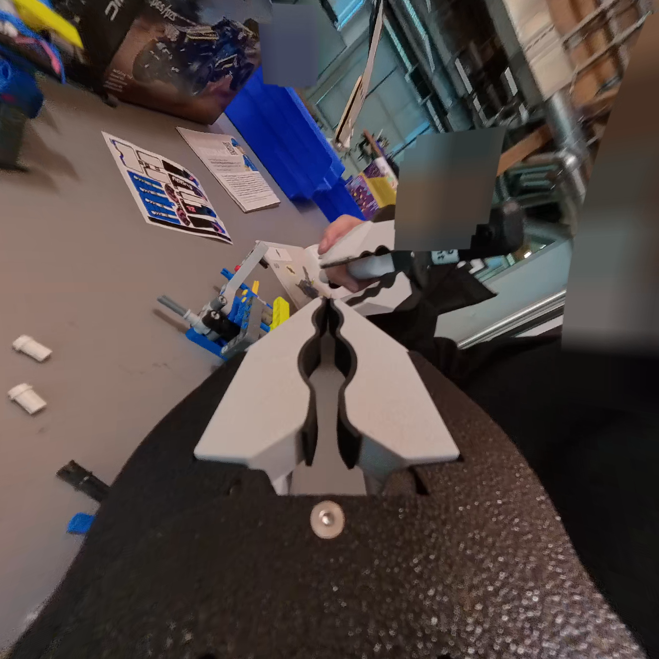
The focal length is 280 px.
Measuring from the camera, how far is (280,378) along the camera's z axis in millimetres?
86

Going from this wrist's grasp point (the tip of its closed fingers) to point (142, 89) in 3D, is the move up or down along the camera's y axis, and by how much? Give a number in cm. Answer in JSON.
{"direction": "up", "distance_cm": 19.2}

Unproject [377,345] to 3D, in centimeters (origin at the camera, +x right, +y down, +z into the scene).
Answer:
(1.7, 0.6, 10.0)

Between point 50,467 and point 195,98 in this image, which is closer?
point 50,467

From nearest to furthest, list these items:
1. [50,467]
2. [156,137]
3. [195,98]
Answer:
[50,467]
[156,137]
[195,98]

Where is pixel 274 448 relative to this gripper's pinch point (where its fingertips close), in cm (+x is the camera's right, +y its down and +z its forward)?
(-1.3, 4.3, -8.6)

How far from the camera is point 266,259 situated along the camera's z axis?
30.0 cm

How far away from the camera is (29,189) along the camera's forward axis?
0.442ft

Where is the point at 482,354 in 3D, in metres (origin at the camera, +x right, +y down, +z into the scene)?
(0.226, 0.037, 0.409)

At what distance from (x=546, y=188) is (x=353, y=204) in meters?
4.197

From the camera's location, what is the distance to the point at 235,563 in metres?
0.045

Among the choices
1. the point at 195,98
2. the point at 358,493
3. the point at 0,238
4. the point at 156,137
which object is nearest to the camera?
the point at 0,238

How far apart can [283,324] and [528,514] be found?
8.9 centimetres

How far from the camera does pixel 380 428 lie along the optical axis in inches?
2.79

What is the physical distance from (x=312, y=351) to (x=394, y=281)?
15.6 cm

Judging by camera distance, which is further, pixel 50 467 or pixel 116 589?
pixel 50 467

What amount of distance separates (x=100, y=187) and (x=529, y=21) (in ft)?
13.499

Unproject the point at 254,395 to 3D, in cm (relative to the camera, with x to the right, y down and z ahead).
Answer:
(-2.2, 1.9, 8.0)

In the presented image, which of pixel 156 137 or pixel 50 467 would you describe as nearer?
pixel 50 467

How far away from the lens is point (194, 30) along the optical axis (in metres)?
0.224

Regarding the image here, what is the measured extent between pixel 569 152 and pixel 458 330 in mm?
2301

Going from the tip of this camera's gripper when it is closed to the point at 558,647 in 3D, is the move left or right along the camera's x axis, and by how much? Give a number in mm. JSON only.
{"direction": "right", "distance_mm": 31}

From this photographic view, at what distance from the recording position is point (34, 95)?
132 millimetres

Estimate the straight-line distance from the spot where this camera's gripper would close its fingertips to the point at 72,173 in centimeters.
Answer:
16.6

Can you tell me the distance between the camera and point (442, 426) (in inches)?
2.81

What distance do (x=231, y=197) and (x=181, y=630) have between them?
1.136 feet

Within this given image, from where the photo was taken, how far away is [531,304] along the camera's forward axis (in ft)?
12.921
